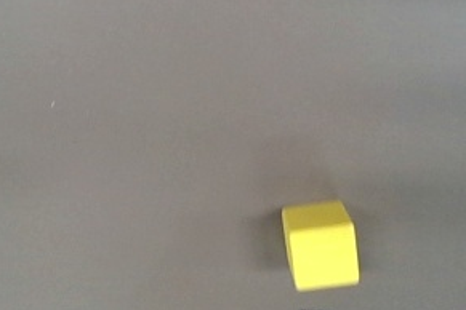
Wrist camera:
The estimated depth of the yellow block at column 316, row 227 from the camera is forty-seven centimetres.
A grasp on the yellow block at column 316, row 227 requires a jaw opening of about five centimetres.
